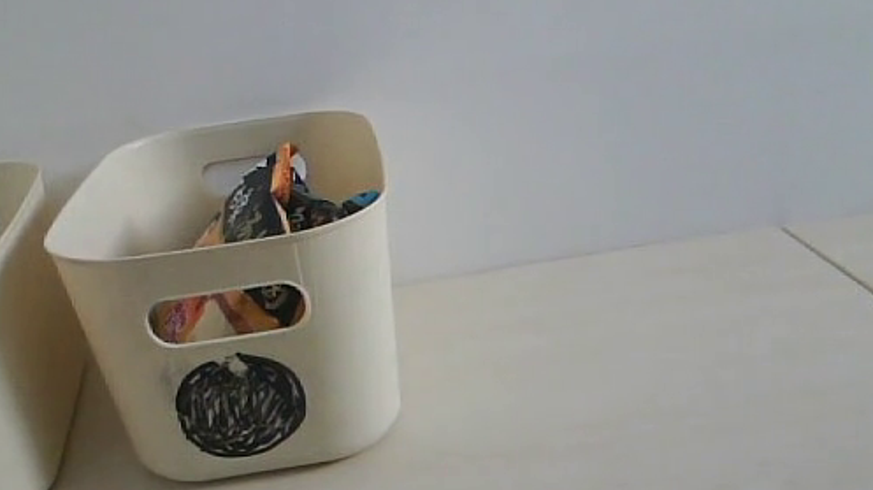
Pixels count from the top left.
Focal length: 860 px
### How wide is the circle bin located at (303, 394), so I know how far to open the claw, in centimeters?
15.7

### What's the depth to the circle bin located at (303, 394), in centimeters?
45.3

